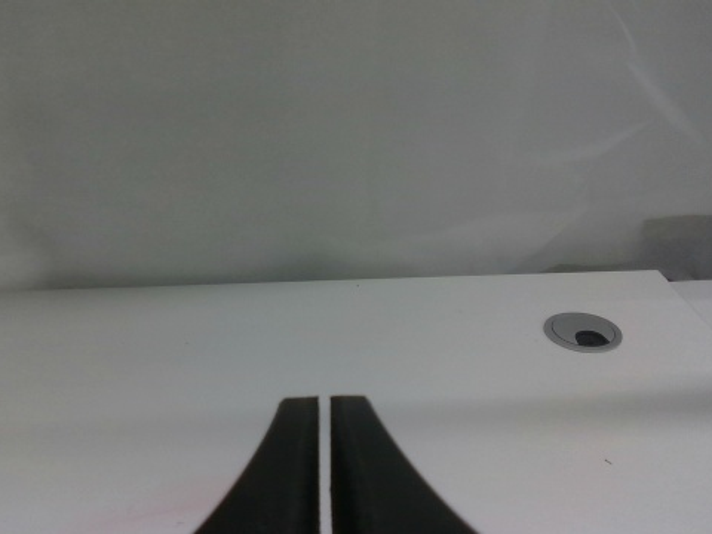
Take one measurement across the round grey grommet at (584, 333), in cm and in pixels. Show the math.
Physical size ~ 5.6 cm
Edge pixels: (545, 333), (620, 333)
Size in the image = 620 - 545 = 75 px
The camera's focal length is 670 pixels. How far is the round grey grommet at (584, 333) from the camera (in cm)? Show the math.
Distance = focal length * physical size / size in the image = 670 * 5.6 / 75 = 50.0 cm
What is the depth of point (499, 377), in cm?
46.2
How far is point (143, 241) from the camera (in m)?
0.604
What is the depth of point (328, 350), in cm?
50.6
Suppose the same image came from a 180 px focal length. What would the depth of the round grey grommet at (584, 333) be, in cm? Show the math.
Distance = focal length * physical size / size in the image = 180 * 5.6 / 75 = 13.4 cm
